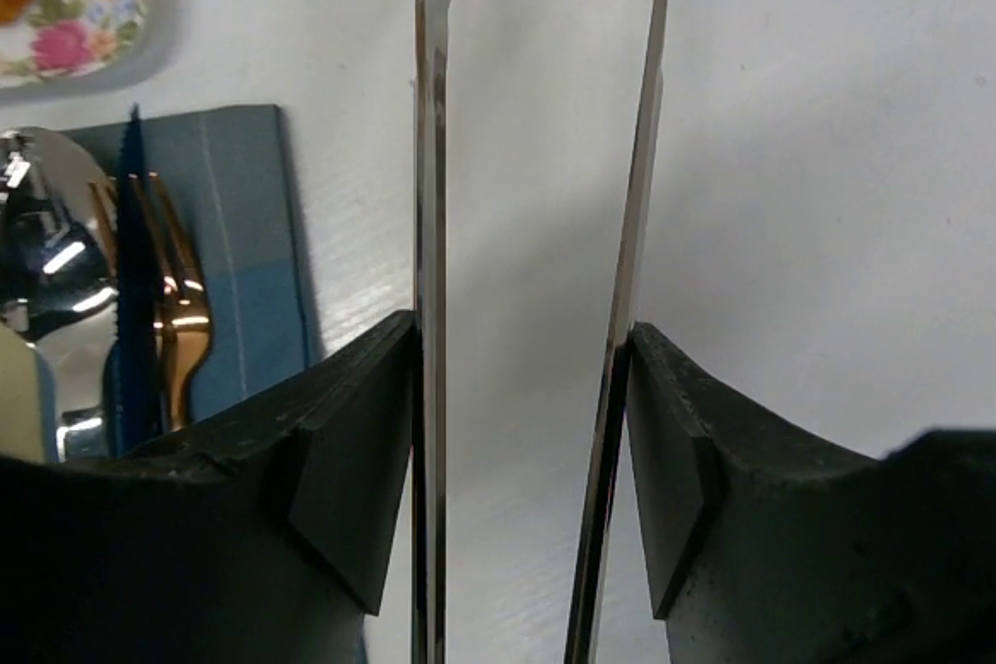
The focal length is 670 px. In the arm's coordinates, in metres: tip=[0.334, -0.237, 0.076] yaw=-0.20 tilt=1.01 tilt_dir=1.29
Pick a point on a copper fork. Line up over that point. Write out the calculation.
Copper fork: at (173, 306)
Where the gripper would land: (503, 336)
Error right in the picture ≈ -0.096 m
Error up in the picture ≈ 0.008 m
Picture right, in the arm's axes = (cos(yaw), sin(yaw)) = (cos(-0.20), sin(-0.20)) = (0.980, -0.199)
Picture up, in the arm's axes = (-sin(yaw), cos(yaw)) = (0.199, 0.980)
Move = error right × picture right + error up × picture up = -0.096 × (0.980, -0.199) + 0.008 × (0.199, 0.980) = (-0.092, 0.027) m
Goal = tip + move = (0.334, -0.237) + (-0.092, 0.027) = (0.242, -0.210) m
Distance to move = √((-0.092)² + 0.027²) = 0.096 m
Lined up to begin with (within 0.02 m)? 0.096 ≥ 0.02, so no
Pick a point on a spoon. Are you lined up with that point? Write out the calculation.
Spoon: at (45, 273)
Where the gripper would land: (503, 336)
Error right in the picture ≈ -0.122 m
Error up in the picture ≈ 0.016 m
Picture right, in the arm's axes = (cos(yaw), sin(yaw)) = (cos(-0.20), sin(-0.20)) = (0.980, -0.199)
Picture up, in the arm's axes = (-sin(yaw), cos(yaw)) = (0.199, 0.980)
Move = error right × picture right + error up × picture up = -0.122 × (0.980, -0.199) + 0.016 × (0.199, 0.980) = (-0.116, 0.040) m
Goal = tip + move = (0.334, -0.237) + (-0.116, 0.040) = (0.218, -0.197) m
Distance to move = √((-0.116)² + 0.040²) = 0.123 m
Lined up (within 0.02 m)? 0.123 ≥ 0.02, so no
